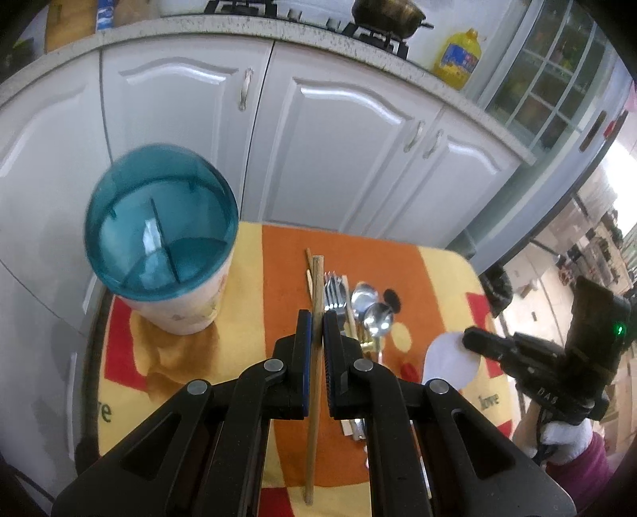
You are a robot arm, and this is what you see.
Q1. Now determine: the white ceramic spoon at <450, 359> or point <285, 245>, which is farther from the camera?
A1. point <285, 245>

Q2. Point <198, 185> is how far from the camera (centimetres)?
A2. 18.3 centimetres

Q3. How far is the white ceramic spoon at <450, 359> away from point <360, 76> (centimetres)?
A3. 56.6 centimetres

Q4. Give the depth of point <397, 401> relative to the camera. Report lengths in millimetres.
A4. 61 millimetres

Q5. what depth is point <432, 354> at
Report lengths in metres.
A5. 0.178 metres

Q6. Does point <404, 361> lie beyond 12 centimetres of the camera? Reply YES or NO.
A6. YES

